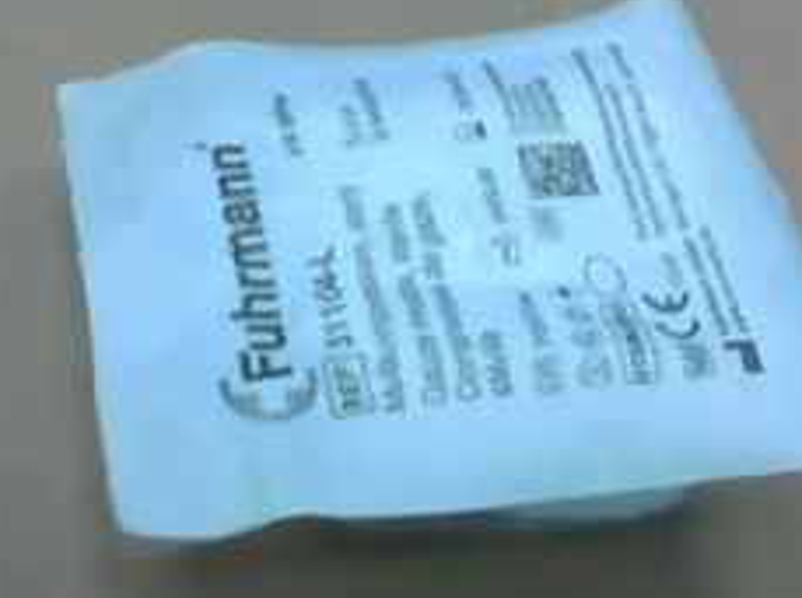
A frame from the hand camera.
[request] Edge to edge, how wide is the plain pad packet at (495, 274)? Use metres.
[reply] It measures about 0.08 m.
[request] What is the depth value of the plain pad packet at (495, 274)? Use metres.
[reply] Around 0.24 m.
